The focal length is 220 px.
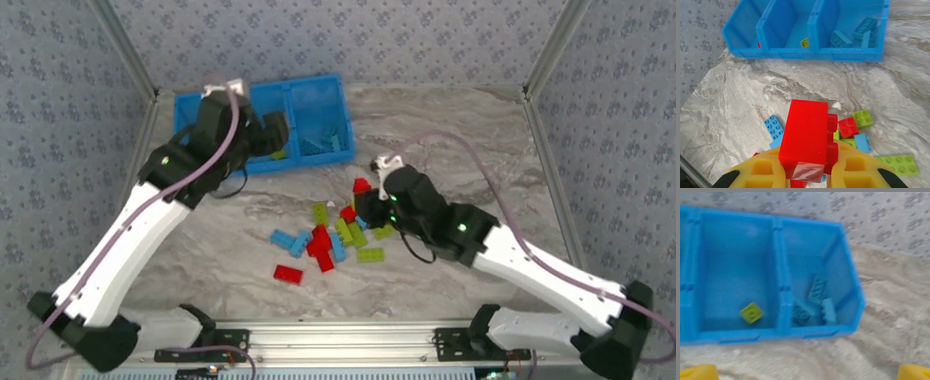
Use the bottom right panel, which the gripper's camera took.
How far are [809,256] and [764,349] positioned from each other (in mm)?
264

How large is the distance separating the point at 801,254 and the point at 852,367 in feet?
0.962

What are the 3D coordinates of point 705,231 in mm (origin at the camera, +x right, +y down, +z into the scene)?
(-199, -108, 434)

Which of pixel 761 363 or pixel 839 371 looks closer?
pixel 761 363

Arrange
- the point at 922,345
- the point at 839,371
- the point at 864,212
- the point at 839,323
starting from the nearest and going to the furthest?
the point at 839,371, the point at 839,323, the point at 922,345, the point at 864,212

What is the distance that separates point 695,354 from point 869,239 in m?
0.548

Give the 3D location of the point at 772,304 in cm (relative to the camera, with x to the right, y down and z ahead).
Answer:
(-6.2, 3.6, 41.7)

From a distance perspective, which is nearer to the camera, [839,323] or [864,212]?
[839,323]

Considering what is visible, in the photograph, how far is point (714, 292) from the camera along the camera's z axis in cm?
44.9

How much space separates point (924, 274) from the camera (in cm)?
67.1

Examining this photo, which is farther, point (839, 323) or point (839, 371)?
point (839, 323)

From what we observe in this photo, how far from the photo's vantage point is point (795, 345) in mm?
444

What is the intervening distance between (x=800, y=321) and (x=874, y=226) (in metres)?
0.355

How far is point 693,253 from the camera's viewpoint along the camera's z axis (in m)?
0.359

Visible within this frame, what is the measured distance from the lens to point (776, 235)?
1.404 ft

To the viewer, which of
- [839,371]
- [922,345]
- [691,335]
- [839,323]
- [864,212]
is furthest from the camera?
[864,212]

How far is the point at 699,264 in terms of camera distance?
0.376m

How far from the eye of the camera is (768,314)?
1.475ft

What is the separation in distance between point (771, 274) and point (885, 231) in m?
0.384

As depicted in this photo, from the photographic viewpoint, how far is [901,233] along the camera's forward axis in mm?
639

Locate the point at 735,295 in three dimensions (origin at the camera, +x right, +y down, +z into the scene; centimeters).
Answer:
(-14.8, 2.0, 45.8)

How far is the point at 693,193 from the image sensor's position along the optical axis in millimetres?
531

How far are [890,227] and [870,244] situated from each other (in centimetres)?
7.8
